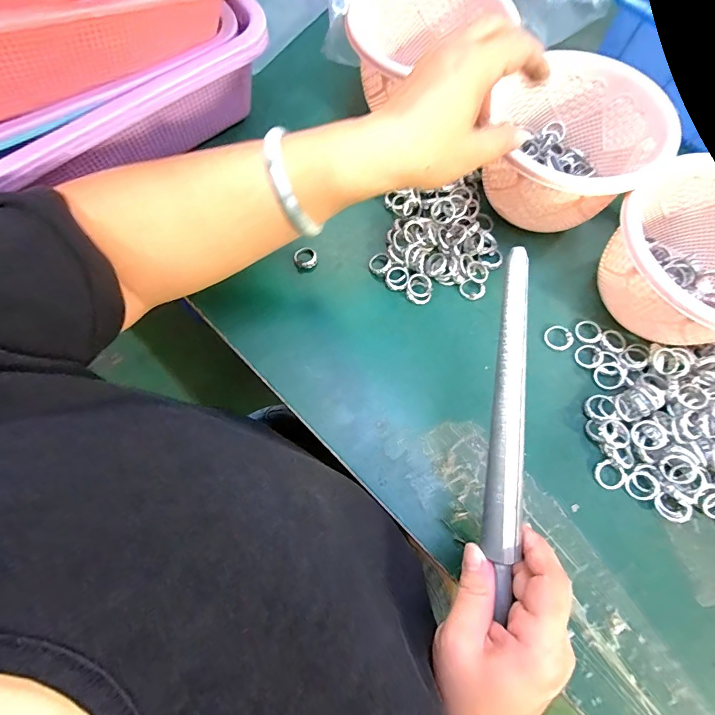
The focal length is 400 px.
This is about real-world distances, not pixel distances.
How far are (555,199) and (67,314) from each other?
346 mm

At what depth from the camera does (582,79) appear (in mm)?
352

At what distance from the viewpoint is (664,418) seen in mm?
316

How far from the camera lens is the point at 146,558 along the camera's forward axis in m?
0.143

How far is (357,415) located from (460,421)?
0.083 metres

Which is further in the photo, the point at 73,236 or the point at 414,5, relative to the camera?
the point at 414,5

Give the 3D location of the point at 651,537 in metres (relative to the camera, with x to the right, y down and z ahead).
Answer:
(0.219, 0.134, 0.296)

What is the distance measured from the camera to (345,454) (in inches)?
12.04

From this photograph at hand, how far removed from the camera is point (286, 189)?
237 mm

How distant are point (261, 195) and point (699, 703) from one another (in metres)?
0.433

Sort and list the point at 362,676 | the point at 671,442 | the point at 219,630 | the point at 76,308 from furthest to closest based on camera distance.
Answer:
the point at 671,442 → the point at 76,308 → the point at 362,676 → the point at 219,630

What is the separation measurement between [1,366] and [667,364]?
0.433 meters

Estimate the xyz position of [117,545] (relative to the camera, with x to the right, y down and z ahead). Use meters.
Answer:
(-0.084, 0.066, 0.139)

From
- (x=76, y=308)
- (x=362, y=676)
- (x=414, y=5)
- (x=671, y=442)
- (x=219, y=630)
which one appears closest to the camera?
(x=219, y=630)

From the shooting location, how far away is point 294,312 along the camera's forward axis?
349mm

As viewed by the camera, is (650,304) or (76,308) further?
(650,304)

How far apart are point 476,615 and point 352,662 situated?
0.301 feet

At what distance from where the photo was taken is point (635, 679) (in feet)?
0.875

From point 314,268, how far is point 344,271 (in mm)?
27

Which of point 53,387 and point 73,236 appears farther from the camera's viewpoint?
point 73,236

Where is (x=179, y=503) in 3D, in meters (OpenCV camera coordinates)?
(-0.072, 0.059, 0.159)

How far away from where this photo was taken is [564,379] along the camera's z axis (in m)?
0.332

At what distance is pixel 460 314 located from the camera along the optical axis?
0.349 m
